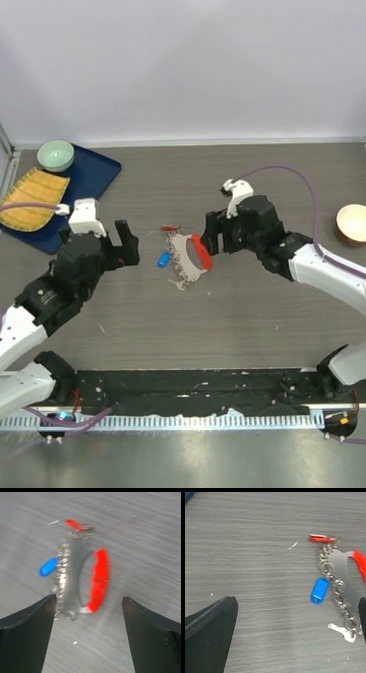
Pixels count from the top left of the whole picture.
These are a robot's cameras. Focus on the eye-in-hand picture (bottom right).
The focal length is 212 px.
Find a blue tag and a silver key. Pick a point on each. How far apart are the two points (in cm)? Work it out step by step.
Blue tag: at (319, 589), depth ≈ 36.2 cm
Silver key: at (342, 631), depth ≈ 35.5 cm
Offset across the image ≈ 8.0 cm
Depth offset = 36.2 - 35.5 = 0.7 cm
Straight-line distance = √(offset across the image² + depth offset²) = √(8.0² + 0.7²) = 8.0 cm
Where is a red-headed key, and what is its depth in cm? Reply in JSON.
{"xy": [321, 538], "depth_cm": 39.1}
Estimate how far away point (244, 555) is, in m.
0.352
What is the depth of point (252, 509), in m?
0.382
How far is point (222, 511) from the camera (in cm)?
36.6
